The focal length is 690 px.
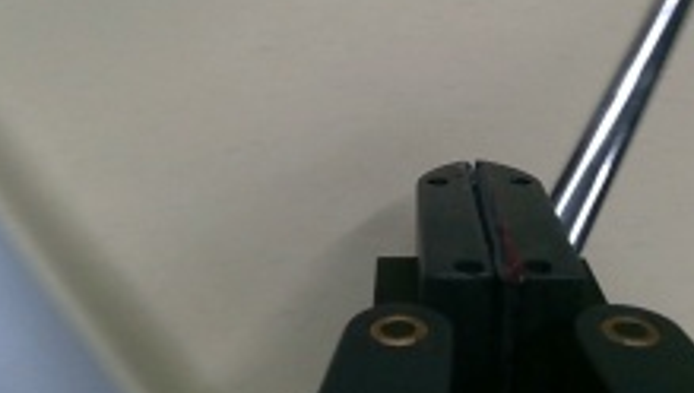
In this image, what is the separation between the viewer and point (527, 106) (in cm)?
12.4

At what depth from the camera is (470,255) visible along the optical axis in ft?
0.262

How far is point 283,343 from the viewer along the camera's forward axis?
0.363ft

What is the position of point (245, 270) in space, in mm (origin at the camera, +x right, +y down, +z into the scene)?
(-16, 12, 116)

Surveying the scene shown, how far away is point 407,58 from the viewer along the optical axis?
0.424ft

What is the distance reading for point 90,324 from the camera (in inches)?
4.26

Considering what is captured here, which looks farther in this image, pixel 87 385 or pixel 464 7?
pixel 464 7

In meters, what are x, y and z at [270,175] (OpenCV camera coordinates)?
(-0.013, -0.004, 0.122)

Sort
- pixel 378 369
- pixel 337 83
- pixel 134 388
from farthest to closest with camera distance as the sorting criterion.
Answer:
pixel 337 83, pixel 134 388, pixel 378 369

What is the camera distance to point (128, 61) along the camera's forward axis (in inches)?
5.21

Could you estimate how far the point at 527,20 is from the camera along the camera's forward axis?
13.1cm

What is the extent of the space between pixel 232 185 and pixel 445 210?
0.046 meters

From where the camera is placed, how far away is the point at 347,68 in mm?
129

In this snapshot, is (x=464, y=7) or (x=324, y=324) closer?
(x=324, y=324)

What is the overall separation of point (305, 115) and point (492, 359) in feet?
0.209

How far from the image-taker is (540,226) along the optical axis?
84 mm

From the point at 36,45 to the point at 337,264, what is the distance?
0.072 metres

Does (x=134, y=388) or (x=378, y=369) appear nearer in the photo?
(x=378, y=369)

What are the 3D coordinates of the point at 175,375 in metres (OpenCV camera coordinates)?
(-0.026, 0.028, 0.109)

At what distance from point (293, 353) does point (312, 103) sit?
0.045 meters

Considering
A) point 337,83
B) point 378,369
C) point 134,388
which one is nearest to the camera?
point 378,369

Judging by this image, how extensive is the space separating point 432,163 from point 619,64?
4.2cm
